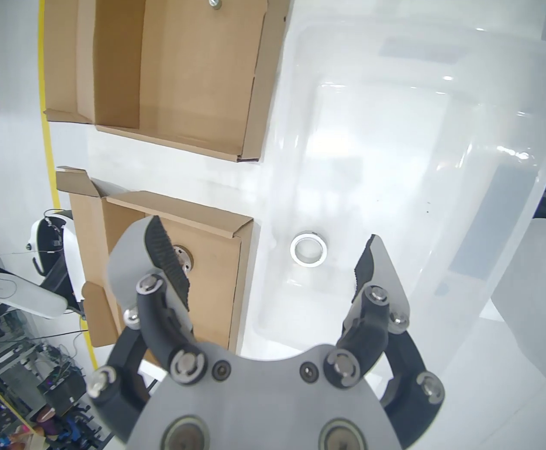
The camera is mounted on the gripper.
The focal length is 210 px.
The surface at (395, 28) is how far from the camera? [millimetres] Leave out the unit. 203
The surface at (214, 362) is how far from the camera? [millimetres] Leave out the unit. 59
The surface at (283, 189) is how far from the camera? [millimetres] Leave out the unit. 279
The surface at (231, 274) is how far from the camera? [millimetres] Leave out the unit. 339
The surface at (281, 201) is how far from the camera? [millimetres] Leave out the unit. 284
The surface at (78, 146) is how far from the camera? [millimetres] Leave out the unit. 1248
